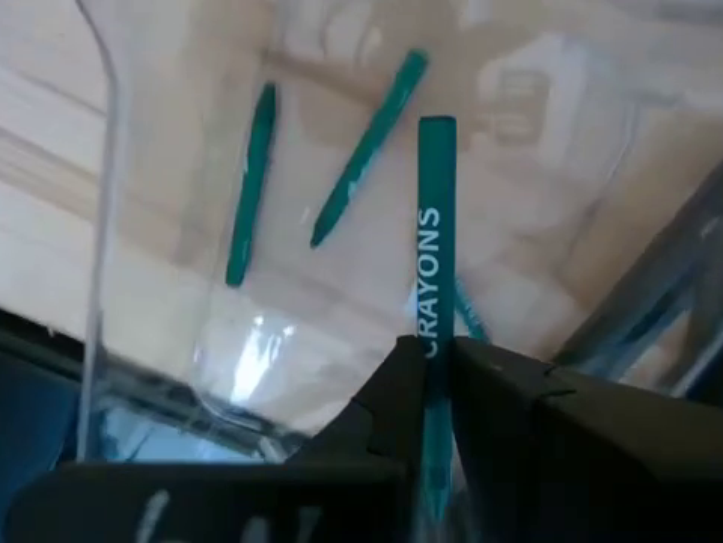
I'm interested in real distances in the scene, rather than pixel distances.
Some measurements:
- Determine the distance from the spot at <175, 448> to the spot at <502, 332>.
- 7.8 inches.
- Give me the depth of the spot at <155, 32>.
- 7.3 inches.
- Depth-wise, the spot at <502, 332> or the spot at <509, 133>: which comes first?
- The spot at <509, 133>.
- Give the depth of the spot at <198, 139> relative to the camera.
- 8.0 inches.
